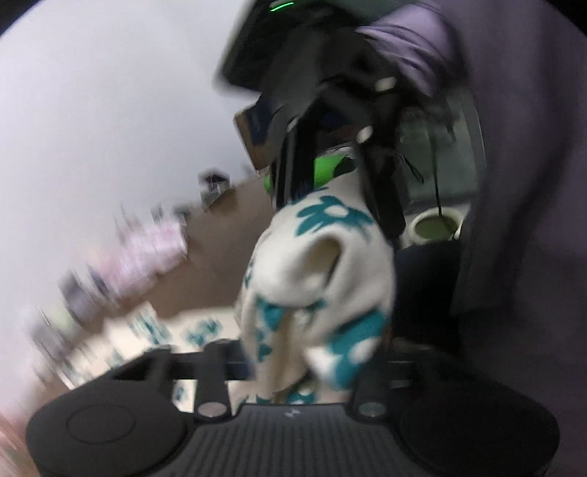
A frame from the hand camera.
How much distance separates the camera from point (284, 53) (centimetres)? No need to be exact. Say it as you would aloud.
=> sixteen centimetres
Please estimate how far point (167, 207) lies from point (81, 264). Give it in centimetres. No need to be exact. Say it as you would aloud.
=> thirty-two centimetres
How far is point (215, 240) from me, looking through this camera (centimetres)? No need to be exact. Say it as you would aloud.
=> forty-four centimetres
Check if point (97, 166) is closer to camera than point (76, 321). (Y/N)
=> N
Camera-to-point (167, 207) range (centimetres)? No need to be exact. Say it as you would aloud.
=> seventy-seven centimetres
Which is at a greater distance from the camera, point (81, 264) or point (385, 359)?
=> point (81, 264)
